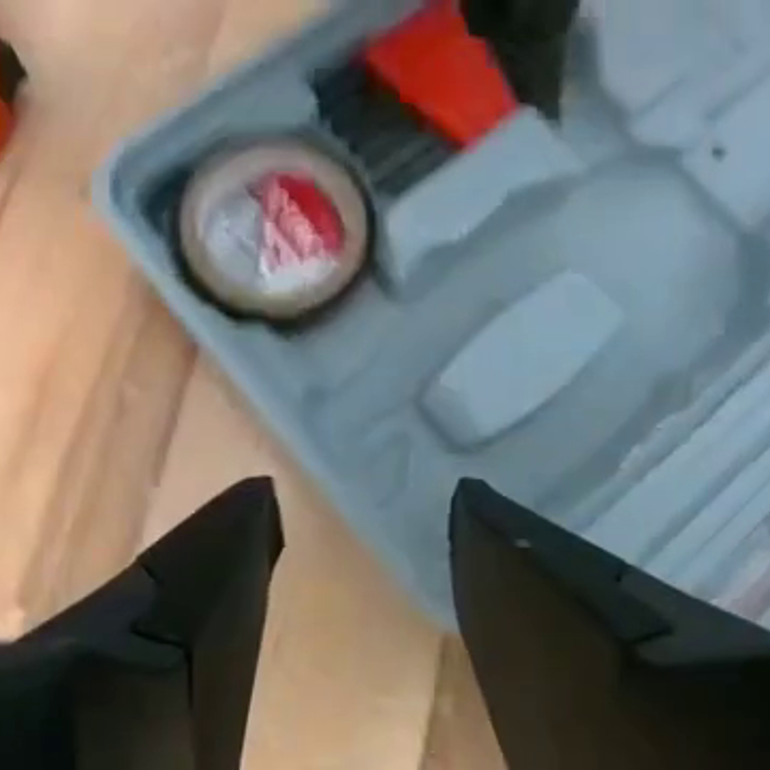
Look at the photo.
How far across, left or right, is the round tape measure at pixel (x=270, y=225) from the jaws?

1.8 cm to the left

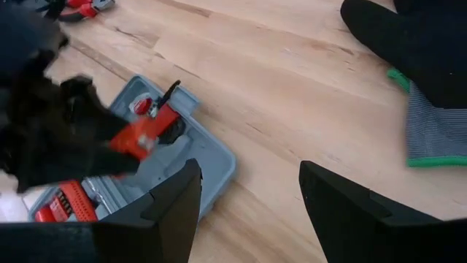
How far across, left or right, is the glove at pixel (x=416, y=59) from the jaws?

13.6 cm to the right

